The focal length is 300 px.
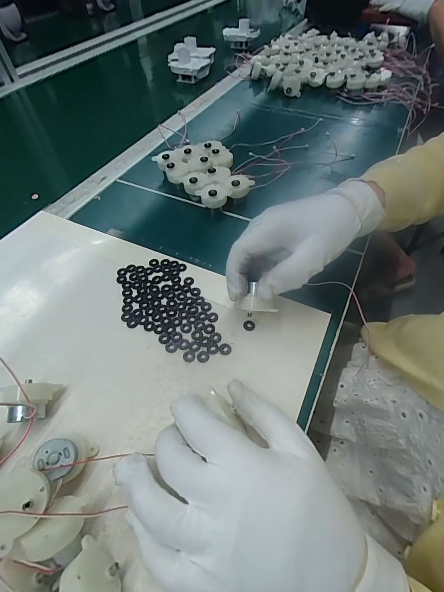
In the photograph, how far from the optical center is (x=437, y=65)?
0.633m

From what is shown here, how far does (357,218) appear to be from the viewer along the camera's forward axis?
25.9 cm

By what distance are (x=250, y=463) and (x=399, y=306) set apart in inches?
48.50

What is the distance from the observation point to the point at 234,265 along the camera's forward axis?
0.836 feet

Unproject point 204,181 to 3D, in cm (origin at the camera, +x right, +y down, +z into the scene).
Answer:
(-2.2, -14.6, 38.1)

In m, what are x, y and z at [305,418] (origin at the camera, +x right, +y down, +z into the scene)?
(0.064, 0.094, 0.230)

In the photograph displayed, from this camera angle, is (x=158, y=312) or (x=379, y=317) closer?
(x=158, y=312)

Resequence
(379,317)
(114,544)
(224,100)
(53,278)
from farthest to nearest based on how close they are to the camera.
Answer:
(379,317), (224,100), (53,278), (114,544)

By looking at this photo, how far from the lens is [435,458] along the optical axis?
0.710 feet

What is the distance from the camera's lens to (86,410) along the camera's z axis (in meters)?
0.238

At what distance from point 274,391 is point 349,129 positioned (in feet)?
1.556

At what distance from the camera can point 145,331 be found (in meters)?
0.278

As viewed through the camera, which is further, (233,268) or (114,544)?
(233,268)

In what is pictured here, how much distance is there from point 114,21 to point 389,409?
1477 mm

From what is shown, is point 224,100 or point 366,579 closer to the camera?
point 366,579

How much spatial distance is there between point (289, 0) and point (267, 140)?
927mm

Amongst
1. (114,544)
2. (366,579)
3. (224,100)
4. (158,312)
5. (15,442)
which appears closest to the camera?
(366,579)

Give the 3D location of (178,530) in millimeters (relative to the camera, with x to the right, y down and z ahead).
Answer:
(-24, 128, 164)

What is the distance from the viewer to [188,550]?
0.529 ft

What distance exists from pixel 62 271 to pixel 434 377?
36.2cm

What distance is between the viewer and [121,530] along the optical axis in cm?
19.3

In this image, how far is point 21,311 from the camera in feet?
0.965

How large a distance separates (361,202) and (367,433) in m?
0.212
